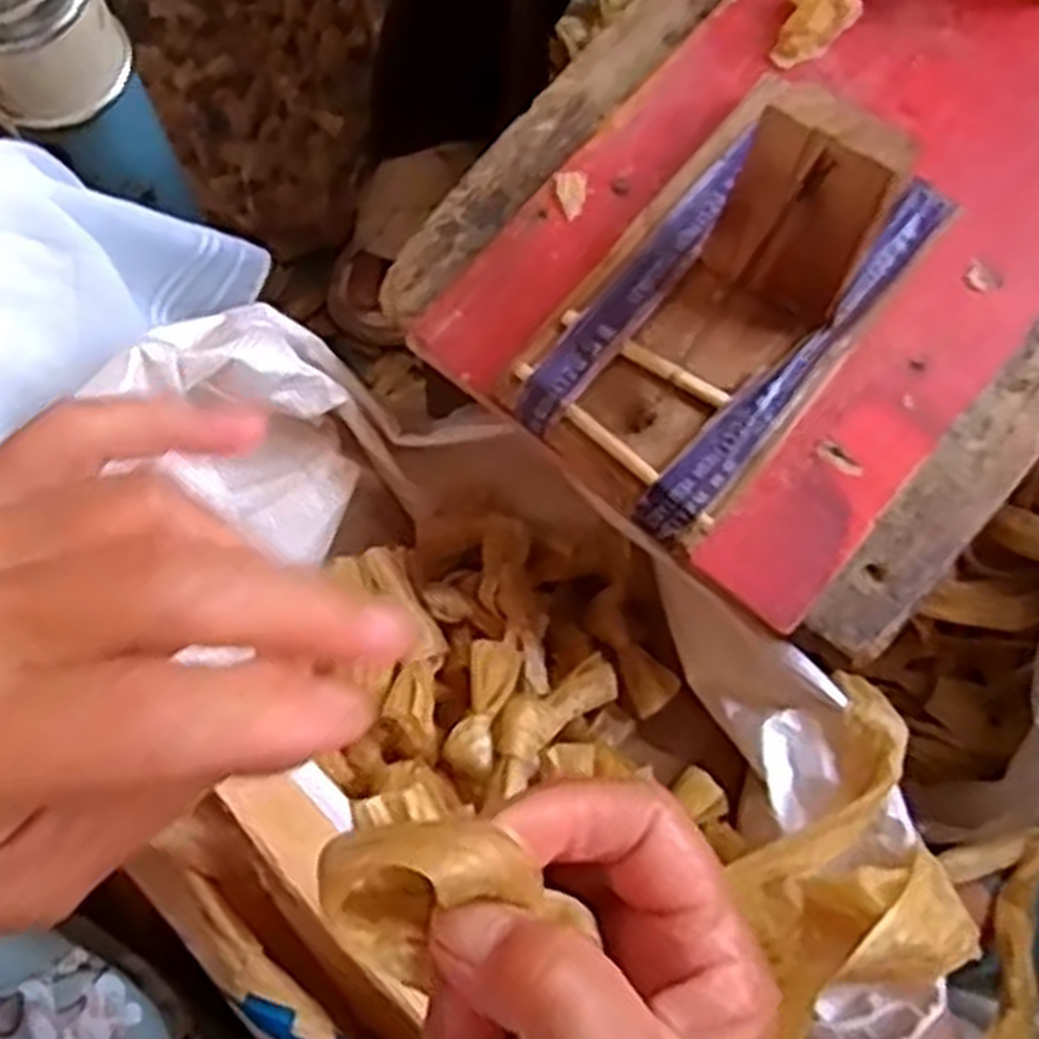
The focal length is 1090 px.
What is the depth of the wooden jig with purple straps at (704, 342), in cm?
34.4
